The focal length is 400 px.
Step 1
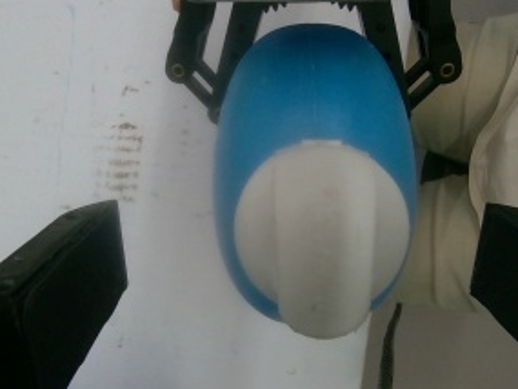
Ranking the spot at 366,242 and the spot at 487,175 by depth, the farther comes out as the spot at 487,175.
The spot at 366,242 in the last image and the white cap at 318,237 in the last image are 0.008 m apart.
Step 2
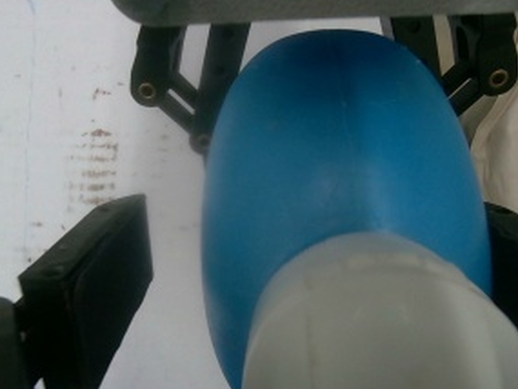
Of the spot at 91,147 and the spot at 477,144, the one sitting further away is the spot at 477,144.
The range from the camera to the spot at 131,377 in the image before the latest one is 0.369 m.
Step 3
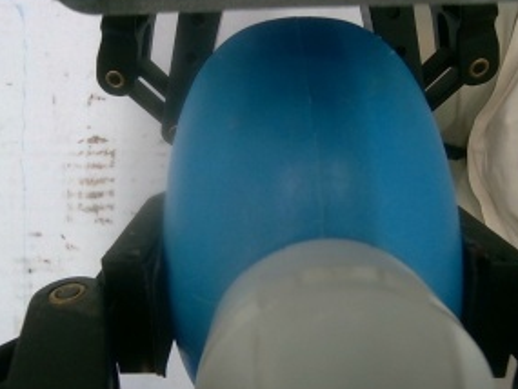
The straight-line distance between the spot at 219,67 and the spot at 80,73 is 0.277 m.
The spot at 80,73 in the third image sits 0.313 m from the camera.
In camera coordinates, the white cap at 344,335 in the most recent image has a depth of 0.052 m.
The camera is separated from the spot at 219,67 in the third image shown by 0.082 m.
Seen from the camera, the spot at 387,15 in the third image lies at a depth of 0.089 m.
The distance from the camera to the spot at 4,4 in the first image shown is 0.361 m.
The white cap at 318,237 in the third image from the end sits 0.069 m from the camera.
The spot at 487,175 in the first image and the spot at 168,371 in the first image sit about 0.392 m from each other.
